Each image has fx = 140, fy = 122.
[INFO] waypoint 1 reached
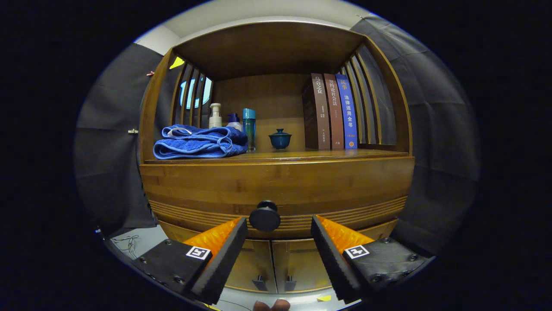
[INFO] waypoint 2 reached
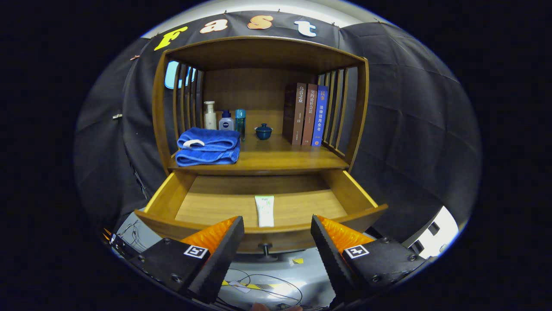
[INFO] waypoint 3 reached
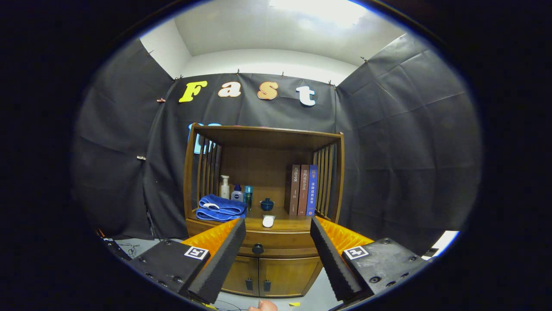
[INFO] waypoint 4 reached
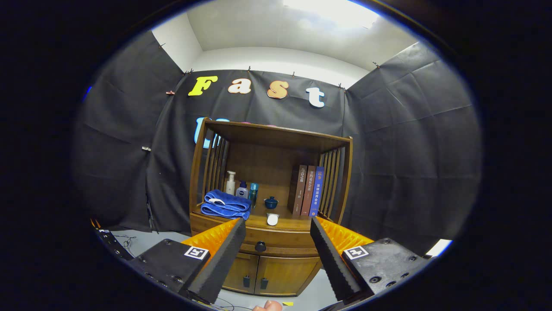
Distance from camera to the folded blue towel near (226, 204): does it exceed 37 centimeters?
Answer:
Yes
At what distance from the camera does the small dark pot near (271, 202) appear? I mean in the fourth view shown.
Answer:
From where the picture was taken, the small dark pot near (271, 202) is about 65.0 centimeters away.
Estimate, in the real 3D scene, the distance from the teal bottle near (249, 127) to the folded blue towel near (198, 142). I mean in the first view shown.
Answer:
The distance of the teal bottle near (249, 127) from the folded blue towel near (198, 142) is about 19.6 centimeters.
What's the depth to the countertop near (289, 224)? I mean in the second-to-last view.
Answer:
Along the camera's viewing axis, the countertop near (289, 224) is 47.4 centimeters out.
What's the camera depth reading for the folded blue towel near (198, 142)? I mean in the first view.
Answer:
The camera is separated from the folded blue towel near (198, 142) by 21.6 centimeters.
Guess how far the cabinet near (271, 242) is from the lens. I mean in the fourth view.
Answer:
Seen from the camera, the cabinet near (271, 242) lies at a depth of 39.8 centimeters.
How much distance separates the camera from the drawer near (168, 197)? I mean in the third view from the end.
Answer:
The z-distance from the camera to the drawer near (168, 197) is 25.6 centimeters.
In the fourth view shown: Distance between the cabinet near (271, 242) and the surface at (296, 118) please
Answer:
Measured in 3D, the distance from the cabinet near (271, 242) to the surface at (296, 118) is 118.2 centimeters.
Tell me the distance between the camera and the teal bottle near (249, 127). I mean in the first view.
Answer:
From where the picture was taken, the teal bottle near (249, 127) is about 39.0 centimeters away.
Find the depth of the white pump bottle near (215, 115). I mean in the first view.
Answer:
The depth of the white pump bottle near (215, 115) is 39.8 centimeters.
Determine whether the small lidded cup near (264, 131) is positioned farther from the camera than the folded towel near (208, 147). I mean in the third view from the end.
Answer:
Yes
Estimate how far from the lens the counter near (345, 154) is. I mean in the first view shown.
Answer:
The counter near (345, 154) is at a depth of 20.0 centimeters.
